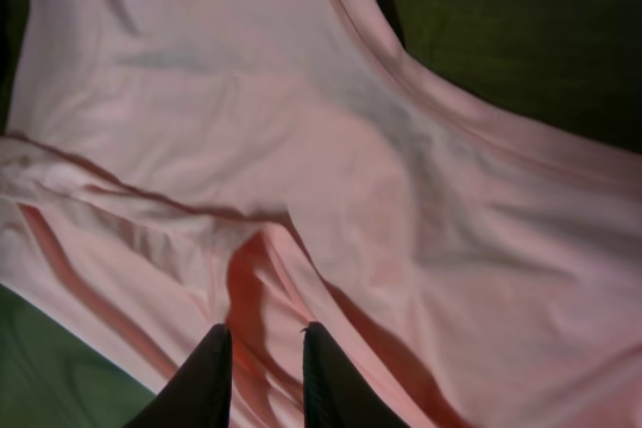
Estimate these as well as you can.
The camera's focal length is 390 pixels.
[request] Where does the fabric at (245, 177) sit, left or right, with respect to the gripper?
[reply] Left.
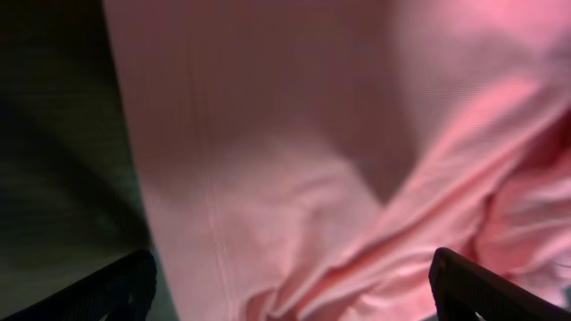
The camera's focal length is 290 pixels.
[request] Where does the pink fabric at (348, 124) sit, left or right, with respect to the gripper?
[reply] Right.
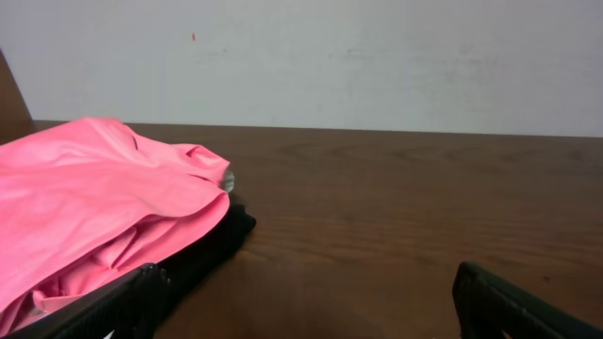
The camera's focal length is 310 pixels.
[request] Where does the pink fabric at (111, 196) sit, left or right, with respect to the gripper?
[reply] Left.
